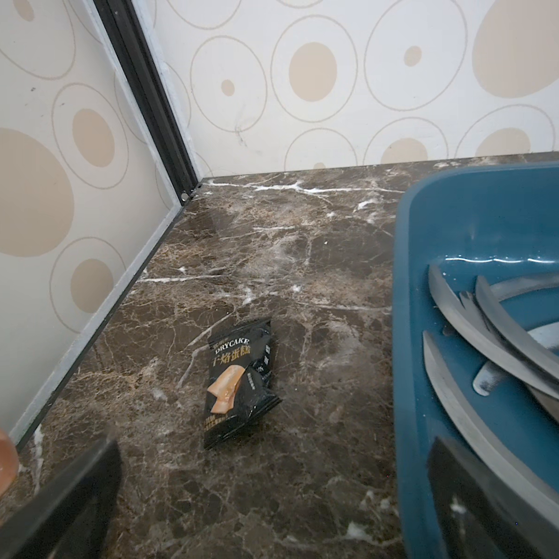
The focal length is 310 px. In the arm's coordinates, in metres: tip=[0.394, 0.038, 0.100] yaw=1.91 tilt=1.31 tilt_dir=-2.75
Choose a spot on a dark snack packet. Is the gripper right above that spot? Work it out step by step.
Dark snack packet: at (242, 398)
Where the gripper would land: (308, 530)
Offset right in the picture ≈ -0.033 m
Offset up in the picture ≈ 0.057 m
Picture right, in the arm's axes = (cos(yaw), sin(yaw)) = (cos(1.91), sin(1.91)) = (-0.333, 0.943)
Picture up, in the arm's axes = (-sin(yaw), cos(yaw)) = (-0.943, -0.333)
Move = offset right × picture right + offset up × picture up = -0.033 × (-0.333, 0.943) + 0.057 × (-0.943, -0.333) = (-0.043, -0.050) m
Goal = tip + move = (0.394, 0.038) + (-0.043, -0.050) = (0.351, -0.012) m
Distance to move = √((-0.043)² + (-0.050)²) = 0.066 m
Lined up (within 0.02 m)? 0.066 ≥ 0.02, so no
